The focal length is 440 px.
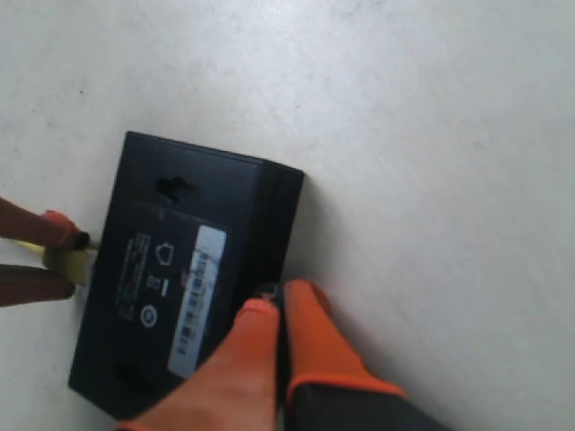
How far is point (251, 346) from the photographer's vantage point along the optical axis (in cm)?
8.3

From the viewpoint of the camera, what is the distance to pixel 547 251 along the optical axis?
9.7 centimetres

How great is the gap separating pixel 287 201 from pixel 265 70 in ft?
0.144

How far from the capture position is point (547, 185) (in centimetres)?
9.8

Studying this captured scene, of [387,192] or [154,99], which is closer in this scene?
[387,192]

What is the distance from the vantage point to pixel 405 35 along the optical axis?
0.115 m

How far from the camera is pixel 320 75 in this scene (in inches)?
5.00

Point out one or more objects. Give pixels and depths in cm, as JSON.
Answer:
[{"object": "box", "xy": [171, 268], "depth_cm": 11.6}]

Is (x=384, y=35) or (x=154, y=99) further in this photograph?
(x=154, y=99)

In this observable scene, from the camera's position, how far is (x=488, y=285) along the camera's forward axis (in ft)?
0.335

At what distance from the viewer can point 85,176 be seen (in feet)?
0.574

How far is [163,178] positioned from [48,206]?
0.093 metres

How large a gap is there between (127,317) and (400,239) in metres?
0.076

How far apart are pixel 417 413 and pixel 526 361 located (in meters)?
0.047

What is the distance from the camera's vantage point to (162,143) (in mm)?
121

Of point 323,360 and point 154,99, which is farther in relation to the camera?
point 154,99

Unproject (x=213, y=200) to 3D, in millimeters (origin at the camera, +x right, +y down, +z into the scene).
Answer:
(-18, 1, 111)

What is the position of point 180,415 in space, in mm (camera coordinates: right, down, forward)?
(-14, 30, 61)
